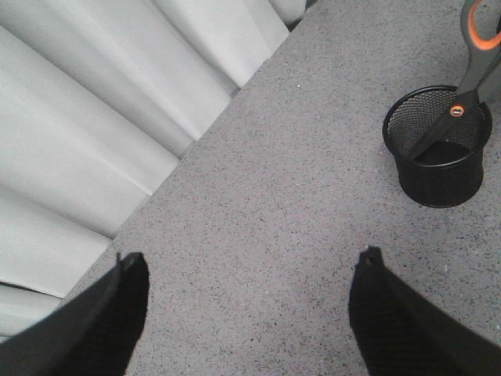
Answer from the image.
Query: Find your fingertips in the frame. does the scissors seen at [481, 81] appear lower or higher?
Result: higher
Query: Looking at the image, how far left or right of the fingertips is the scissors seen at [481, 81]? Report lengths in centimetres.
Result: right 18.8 cm
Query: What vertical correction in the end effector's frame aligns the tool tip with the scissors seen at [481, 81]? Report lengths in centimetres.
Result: up 3.0 cm
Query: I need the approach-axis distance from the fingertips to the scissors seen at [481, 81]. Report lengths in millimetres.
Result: 218 mm
